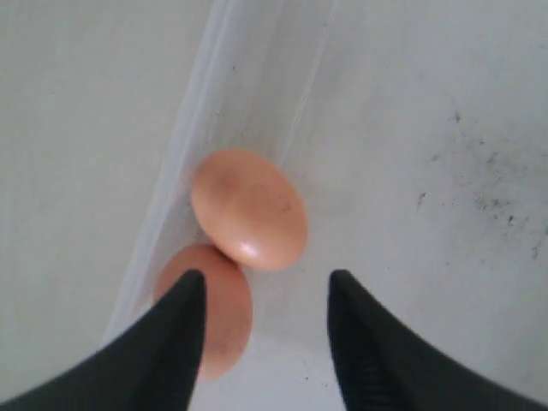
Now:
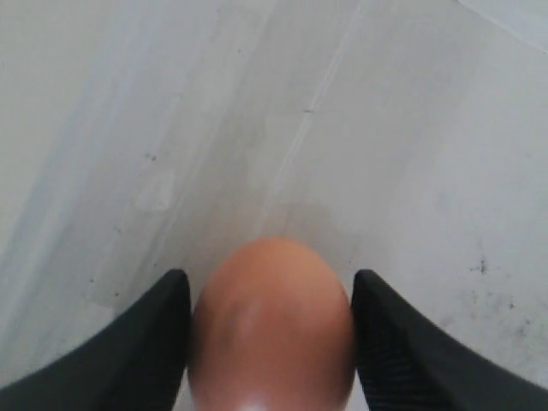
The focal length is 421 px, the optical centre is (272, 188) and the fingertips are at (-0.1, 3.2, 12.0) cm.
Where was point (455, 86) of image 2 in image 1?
out of view
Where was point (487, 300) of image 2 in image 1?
[463, 139]
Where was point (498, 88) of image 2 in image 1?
out of view
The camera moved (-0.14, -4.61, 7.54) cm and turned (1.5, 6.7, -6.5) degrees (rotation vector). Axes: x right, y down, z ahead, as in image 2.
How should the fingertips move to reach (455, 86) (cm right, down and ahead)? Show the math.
In image 1: out of view, so can't triangulate
Depth by eye: about 13.4 cm
Right of the camera = (x - centre x) * depth / focal length = (455 - 272) * 13.4 / 421 = 5.8 cm
Down from the camera = (y - centre y) * depth / focal length = (86 - 188) * 13.4 / 421 = -3.2 cm
From the fingertips = (right, down, depth) - fingertips = (5.8, -3.2, 13.4) - (-0.1, 3.2, 12.0) = (5.9, -6.4, 1.4) cm
Would the fingertips close on that exact spot? no
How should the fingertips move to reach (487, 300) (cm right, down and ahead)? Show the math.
In image 1: (463, 139)
Lens distortion: small
With the camera's turn undone = (463, 139) rotated by (-1.5, -6.7, 6.5) degrees = (410, 170)
Parallax in y = 170 - 300 = -130 px
Pixels from centre = 170 - 188 = -18 px
Depth = (focal length * move down - pixels from centre * move ahead) / parallax = (421 * (-4.61) - (-18) * 7.54) / (-130) = (-1940.81 - (-135.72)) / (-130) = -1805.09 / (-130) = 13.9 cm
Right of the camera = (x - centre x) * depth / focal length = (487 - 272) * 13.9 / 421 = 7.1 cm
Down from the camera = (y - centre y) * depth / focal length = (300 - 188) * 13.9 / 421 = 3.7 cm
From the fingertips = (right, down, depth) - fingertips = (7.1, 3.7, 13.9) - (-0.1, 3.2, 12.0) = (7.2, 0.5, 1.9) cm
Would the fingertips close on that exact spot? no
